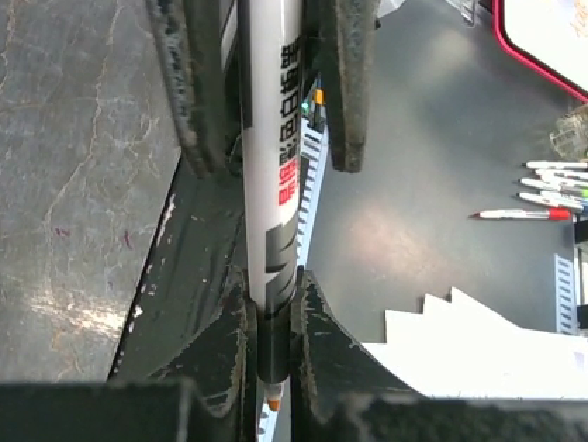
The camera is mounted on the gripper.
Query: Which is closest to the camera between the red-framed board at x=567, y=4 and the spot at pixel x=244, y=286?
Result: the spot at pixel x=244, y=286
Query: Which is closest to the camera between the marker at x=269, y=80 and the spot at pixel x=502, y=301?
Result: the marker at x=269, y=80
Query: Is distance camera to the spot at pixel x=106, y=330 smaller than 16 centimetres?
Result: no
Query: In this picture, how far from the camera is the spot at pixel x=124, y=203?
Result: approximately 40.5 centimetres
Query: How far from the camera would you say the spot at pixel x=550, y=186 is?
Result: approximately 69.3 centimetres
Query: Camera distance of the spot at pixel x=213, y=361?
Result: approximately 9.1 centimetres
